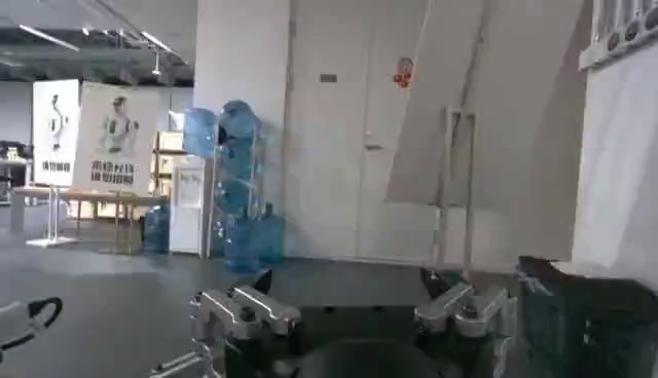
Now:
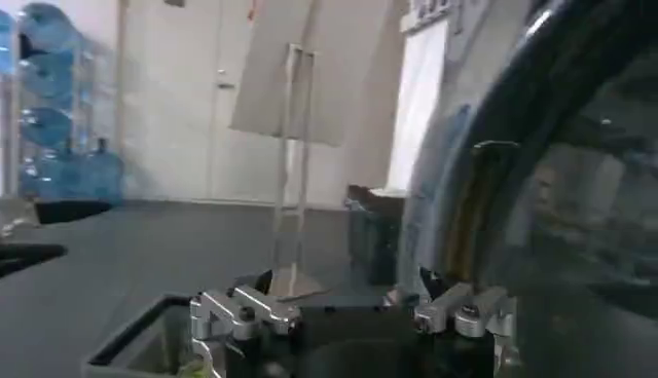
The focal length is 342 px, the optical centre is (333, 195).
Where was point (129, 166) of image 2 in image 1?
[289, 228]
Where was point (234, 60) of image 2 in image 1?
[381, 122]
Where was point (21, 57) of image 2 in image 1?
[219, 143]
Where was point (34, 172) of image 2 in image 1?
[222, 234]
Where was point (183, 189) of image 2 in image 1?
[335, 248]
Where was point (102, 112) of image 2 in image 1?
[270, 180]
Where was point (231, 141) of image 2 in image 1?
[379, 200]
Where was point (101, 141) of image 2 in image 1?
[268, 206]
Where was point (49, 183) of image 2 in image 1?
[231, 244]
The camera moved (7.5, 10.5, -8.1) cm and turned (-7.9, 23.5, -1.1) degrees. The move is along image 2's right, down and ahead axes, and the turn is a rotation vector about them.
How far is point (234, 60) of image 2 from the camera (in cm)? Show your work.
In image 1: (381, 122)
Lens distortion: small
Corrected for the turn = (381, 122) rotated by (7.9, -23.5, 1.1) degrees = (239, 67)
Disparity in y = 67 - 60 = 7 px, too small to triangulate
Depth by eye ~ 307.9 cm
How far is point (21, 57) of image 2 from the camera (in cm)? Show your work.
In image 1: (219, 143)
Lens distortion: small
Corrected for the turn = (219, 143) rotated by (7.9, -23.5, 1.1) degrees = (18, 66)
Disparity in y = 66 - 57 = 9 px, too small to triangulate
Depth by eye ~ 231.4 cm
